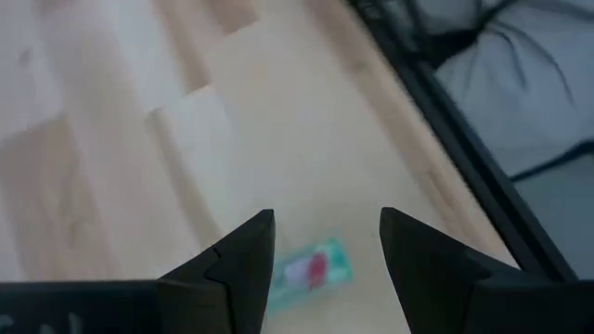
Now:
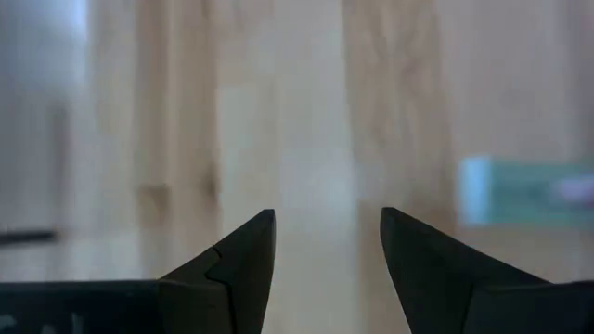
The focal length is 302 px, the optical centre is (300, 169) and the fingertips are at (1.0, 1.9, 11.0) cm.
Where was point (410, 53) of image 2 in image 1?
[72, 212]
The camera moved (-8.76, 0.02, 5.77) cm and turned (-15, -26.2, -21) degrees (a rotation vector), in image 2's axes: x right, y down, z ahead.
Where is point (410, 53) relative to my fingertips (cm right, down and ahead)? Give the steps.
Match in image 1: (72, 212)
Lens distortion: small
With the camera's turn undone = (72, 212) rotated by (15, 26.2, 21) degrees = (250, 84)
Disparity in x = 250 − 410 = -160 px
Pixels from centre = 250 − 300 = -50 px
Depth = (focal length × move right − pixels from centre × move ahead) / disparity = (302 × (-8.76) − (-50) × 5.77) / (-160) = (-2645.52 − (-288.5)) / (-160) = -2357.02 / (-160) = 14.7 cm
Right of the camera ≈ 5.5 cm
Down from the camera ≈ -5.8 cm
From the fingertips = (right, down, depth) − fingertips = (5.5, -5.8, 14.7) − (1.0, 1.9, 11.0) = (4.5, -7.7, 3.7) cm
Is that point where the fingertips would close? no
